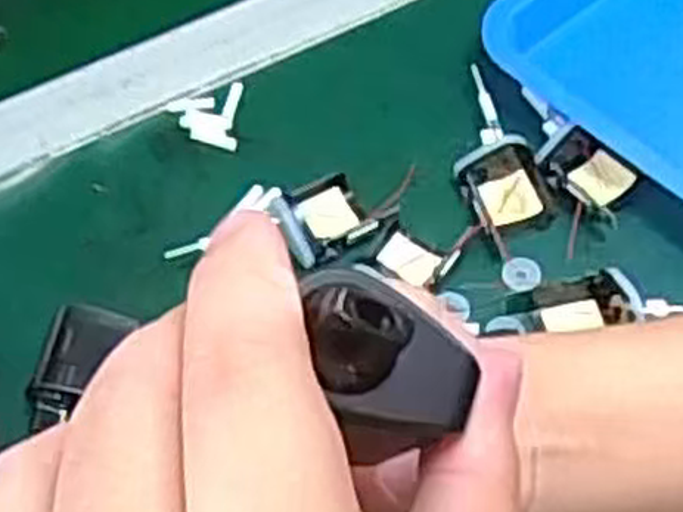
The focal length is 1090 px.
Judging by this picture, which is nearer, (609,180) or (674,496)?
(674,496)

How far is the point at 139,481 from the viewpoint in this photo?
0.15 m

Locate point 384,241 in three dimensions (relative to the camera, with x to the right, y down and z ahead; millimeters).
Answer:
(20, -7, 495)

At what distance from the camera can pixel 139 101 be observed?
550mm

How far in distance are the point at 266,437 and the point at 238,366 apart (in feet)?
0.04

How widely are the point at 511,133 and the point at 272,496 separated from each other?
395 mm

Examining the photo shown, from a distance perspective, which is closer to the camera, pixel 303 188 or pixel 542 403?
pixel 542 403

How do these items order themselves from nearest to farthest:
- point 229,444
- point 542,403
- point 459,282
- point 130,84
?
point 229,444, point 542,403, point 459,282, point 130,84

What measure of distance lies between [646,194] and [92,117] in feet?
0.89

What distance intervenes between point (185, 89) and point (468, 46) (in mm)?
144

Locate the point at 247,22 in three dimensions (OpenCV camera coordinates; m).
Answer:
(-0.050, -0.124, 0.584)

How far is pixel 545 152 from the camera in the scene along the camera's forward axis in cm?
51.9

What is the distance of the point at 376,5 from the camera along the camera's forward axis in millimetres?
592

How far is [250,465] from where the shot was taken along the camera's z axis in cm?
14.5

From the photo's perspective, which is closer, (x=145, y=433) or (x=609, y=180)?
(x=145, y=433)

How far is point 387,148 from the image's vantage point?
0.53m

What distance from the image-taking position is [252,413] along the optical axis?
0.493ft

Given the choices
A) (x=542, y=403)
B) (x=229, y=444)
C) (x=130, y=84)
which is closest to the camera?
(x=229, y=444)

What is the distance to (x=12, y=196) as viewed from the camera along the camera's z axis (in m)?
0.51

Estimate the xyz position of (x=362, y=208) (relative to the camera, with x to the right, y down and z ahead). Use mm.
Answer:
(10, -22, 510)

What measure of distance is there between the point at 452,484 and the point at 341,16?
43.8 centimetres

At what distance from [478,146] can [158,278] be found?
16.3cm

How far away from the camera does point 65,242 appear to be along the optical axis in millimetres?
500
